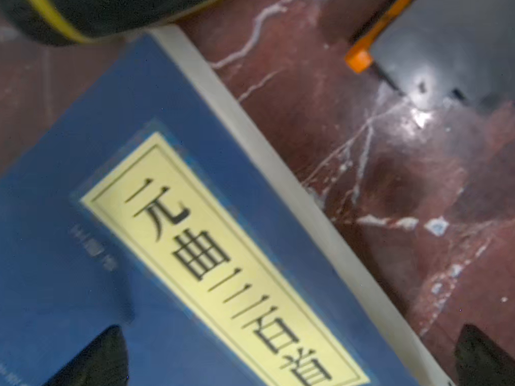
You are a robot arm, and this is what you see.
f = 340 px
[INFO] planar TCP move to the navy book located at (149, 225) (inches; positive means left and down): 1.5, -1.1
